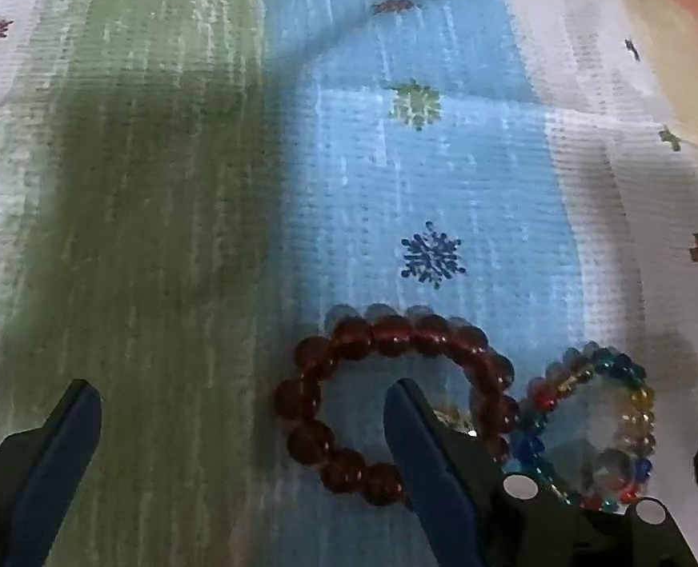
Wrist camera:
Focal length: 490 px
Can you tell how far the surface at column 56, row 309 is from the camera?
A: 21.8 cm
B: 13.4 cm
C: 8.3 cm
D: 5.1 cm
B

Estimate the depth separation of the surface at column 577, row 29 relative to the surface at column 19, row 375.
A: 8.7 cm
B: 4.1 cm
A

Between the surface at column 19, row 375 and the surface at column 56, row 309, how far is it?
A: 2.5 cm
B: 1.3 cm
A

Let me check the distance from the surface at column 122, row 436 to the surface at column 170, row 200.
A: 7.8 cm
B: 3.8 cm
A

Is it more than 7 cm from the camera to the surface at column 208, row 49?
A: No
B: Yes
B

